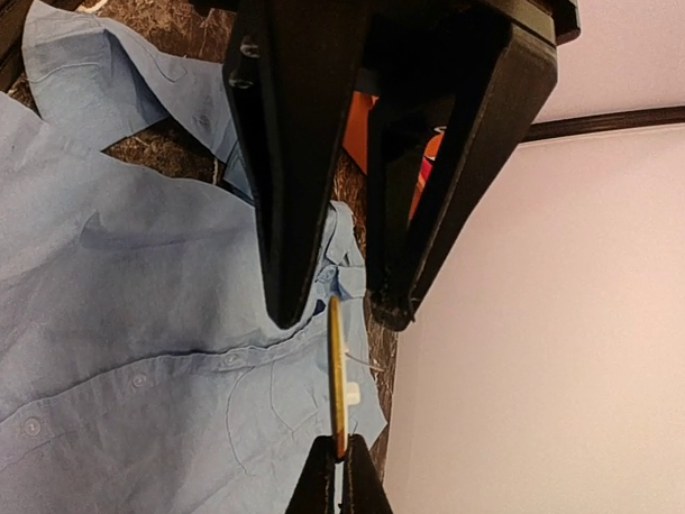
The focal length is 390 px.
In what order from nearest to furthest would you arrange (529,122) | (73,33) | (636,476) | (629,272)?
(529,122) < (73,33) < (636,476) < (629,272)

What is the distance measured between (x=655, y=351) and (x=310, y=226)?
2.415 feet

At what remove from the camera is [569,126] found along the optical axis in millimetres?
748

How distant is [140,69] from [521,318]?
700mm

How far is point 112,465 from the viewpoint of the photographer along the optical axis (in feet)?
0.70

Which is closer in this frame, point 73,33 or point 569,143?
point 73,33

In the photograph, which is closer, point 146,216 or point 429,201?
point 429,201

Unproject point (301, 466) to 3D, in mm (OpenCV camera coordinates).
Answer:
(-47, 246, 404)

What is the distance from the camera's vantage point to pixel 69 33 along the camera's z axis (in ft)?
0.58

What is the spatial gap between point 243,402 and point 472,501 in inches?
19.46

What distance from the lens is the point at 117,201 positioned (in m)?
0.20

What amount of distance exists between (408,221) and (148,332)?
0.21 meters

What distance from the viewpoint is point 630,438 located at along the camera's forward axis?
0.48 metres

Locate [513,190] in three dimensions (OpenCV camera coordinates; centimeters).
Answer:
(37.6, -14.6, 78.0)

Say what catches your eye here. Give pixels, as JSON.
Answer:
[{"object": "brooch", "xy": [337, 367]}]

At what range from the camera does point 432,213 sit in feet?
0.27

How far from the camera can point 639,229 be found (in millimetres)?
607

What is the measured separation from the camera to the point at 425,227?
8.5cm
